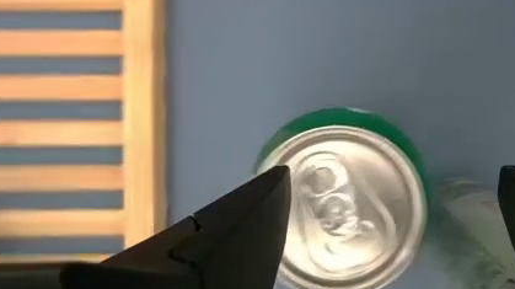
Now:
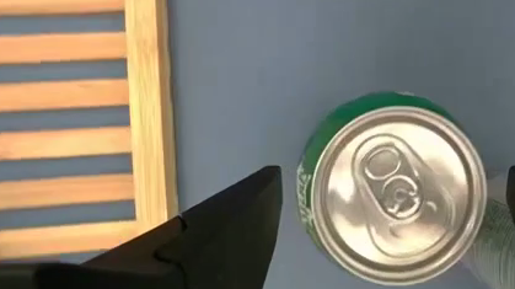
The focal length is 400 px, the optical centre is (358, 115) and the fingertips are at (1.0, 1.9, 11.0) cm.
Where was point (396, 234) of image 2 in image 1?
[332, 250]
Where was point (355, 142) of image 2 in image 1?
[297, 157]
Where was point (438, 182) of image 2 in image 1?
[376, 202]
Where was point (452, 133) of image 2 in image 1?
[394, 154]
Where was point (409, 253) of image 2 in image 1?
[345, 270]
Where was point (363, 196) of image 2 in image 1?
[302, 210]
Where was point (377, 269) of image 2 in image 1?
[315, 284]
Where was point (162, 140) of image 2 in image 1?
[153, 136]
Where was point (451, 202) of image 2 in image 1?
[389, 222]
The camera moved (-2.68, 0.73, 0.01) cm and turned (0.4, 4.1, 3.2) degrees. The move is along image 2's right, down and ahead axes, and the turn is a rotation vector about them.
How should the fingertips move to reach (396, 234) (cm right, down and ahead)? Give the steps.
In image 1: (332, 250)
Lens distortion: small
Corrected for the turn = (332, 250) rotated by (-0.4, -4.1, -3.2) degrees = (311, 256)
Shift in x = 311 - 396 = -85 px
Pixels from centre = 311 - 358 = -47 px
Depth = (focal length × move right - pixels from centre × move ahead) / shift = (400 × (-2.68) - (-47) × 0.01) / (-85) = (-1072 - (-0.47)) / (-85) = -1071.53 / (-85) = 12.6 cm
Right of the camera = (x - centre x) × depth / focal length = (396 - 358) × 12.6 / 400 = 1.2 cm
Down from the camera = (y - centre y) × depth / focal length = (234 - 115) × 12.6 / 400 = 3.7 cm
From the fingertips = (right, down, depth) - fingertips = (1.2, 3.7, 12.6) - (1.0, 1.9, 11.0) = (0.2, 1.8, 1.6) cm
Between the fingers? no
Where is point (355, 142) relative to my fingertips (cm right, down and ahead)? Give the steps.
In image 1: (297, 157)
Lens distortion: small
Corrected for the turn = (297, 157) rotated by (-0.4, -4.1, -3.2) degrees = (270, 165)
Shift in x = 270 - 355 = -85 px
Pixels from centre = 270 - 358 = -88 px
Depth = (focal length × move right - pixels from centre × move ahead) / shift = (400 × (-2.68) - (-88) × 0.01) / (-85) = (-1072 - (-0.88)) / (-85) = -1071.12 / (-85) = 12.6 cm
Right of the camera = (x - centre x) × depth / focal length = (355 - 358) × 12.6 / 400 = -0.1 cm
Down from the camera = (y - centre y) × depth / focal length = (142 - 115) × 12.6 / 400 = 0.9 cm
From the fingertips = (right, down, depth) - fingertips = (-0.1, 0.9, 12.6) - (1.0, 1.9, 11.0) = (-1.1, -1.0, 1.6) cm
Between the fingers? no
